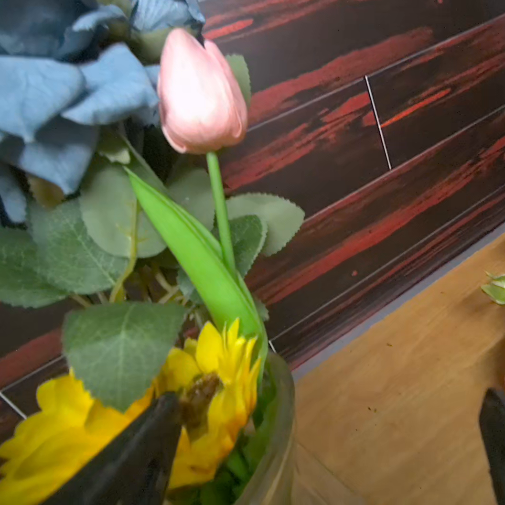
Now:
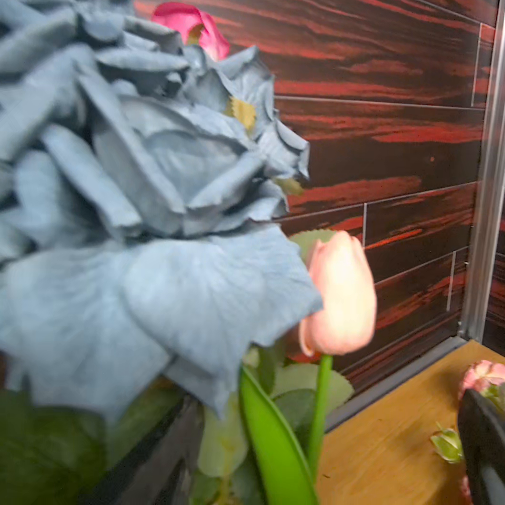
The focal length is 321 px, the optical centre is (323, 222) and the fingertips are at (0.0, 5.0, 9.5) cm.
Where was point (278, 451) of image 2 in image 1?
[178, 234]
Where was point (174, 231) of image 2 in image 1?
out of view
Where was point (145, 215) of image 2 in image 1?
out of view
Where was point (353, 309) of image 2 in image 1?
[196, 91]
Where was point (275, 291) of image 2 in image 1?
[94, 82]
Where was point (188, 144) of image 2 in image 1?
out of view
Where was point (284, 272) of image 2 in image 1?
[111, 70]
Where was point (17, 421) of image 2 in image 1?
out of view
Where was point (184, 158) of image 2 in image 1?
out of view
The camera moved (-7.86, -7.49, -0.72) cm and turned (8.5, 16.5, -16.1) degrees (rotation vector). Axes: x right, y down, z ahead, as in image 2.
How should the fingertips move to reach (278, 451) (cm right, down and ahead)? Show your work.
Match in image 1: (178, 234)
Lens distortion: small
Corrected for the turn = (178, 234) rotated by (-8.5, -16.5, 16.1) degrees = (41, 225)
Parallax in x = 41 - 278 = -237 px
Pixels from centre = 41 - 323 = -282 px
Depth = (focal length * move right - pixels from centre * move ahead) / parallax = (321 * (-7.86) - (-282) * (-0.72)) / (-237) = (-2523.06 - 203.04) / (-237) = -2726.1 / (-237) = 11.5 cm
Right of the camera: about -1.6 cm
Down from the camera: about 7.7 cm
From the fingertips = (right, down, depth) - fingertips = (-1.6, 7.7, 11.5) - (0.0, 5.0, 9.5) = (-1.6, 2.7, 2.0) cm
Between the fingers? no
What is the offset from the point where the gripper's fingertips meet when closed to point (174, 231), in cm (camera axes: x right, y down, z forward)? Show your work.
Match in image 1: out of view, so can't triangulate
Depth by eye: about 8.4 cm
Right of the camera = (x - centre x) * depth / focal length = (174 - 323) * 8.4 / 321 = -3.9 cm
Down from the camera = (y - centre y) * depth / focal length = (231 - 222) * 8.4 / 321 = 0.2 cm
From the fingertips = (right, down, depth) - fingertips = (-3.9, 0.2, 8.4) - (0.0, 5.0, 9.5) = (-3.9, -4.8, -1.1) cm
Between the fingers? no
